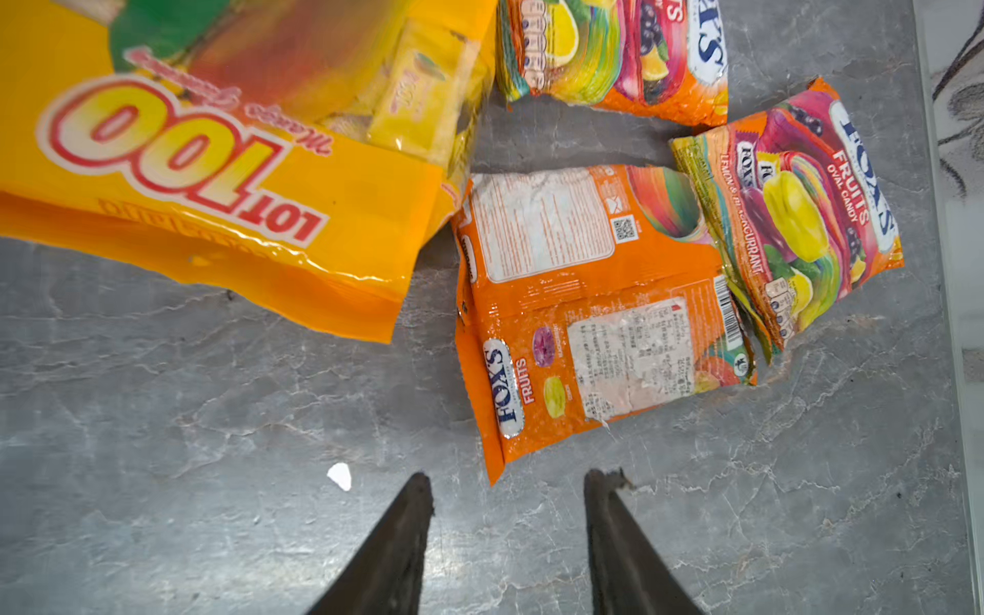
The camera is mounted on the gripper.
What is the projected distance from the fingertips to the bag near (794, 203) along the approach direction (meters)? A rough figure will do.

around 0.14 meters

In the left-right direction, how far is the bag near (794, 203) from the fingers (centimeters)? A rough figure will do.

right by 17 centimeters

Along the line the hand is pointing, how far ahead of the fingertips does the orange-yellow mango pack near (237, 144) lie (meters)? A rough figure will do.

around 0.05 meters

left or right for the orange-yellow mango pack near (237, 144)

left

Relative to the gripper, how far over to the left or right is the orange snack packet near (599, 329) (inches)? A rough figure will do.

right by 2 inches

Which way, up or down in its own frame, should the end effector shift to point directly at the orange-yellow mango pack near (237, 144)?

up

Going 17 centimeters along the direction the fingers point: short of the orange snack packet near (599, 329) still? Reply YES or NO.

NO

